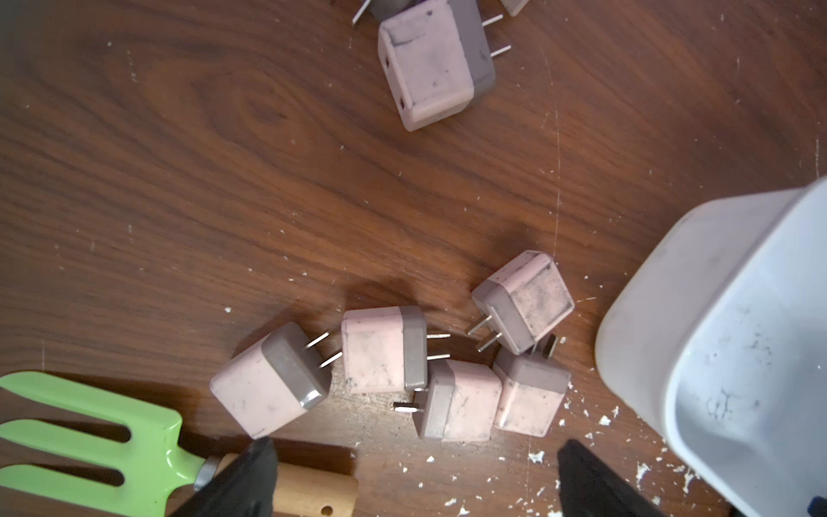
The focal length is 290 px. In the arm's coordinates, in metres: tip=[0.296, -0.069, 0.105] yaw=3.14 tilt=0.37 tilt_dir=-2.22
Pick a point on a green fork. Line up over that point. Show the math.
Green fork: pixel (156, 465)
Spot straight below the gripper: (387, 353)
Gap right in the image: about -0.124 m
Gap up in the image: about -0.055 m
Image right, in the arm's axes = (cos(yaw), sin(yaw)) = (cos(3.14), sin(3.14)) = (-1.000, 0.002)
Image up, in the arm's axes = (-sin(yaw), cos(yaw)) = (-0.002, -1.000)
Move = gap right * image right + gap up * image up = -0.124 * (-1.000, 0.002) + (-0.055) * (-0.002, -1.000) = (0.124, 0.055) m
Target = tip + move = (0.296, -0.069) + (0.124, 0.055) = (0.420, -0.014) m
Distance to move = sqrt(0.124^2 + 0.055^2) = 0.136 m
Already lined up (within 0.02 m)? 0.136 >= 0.02, so no
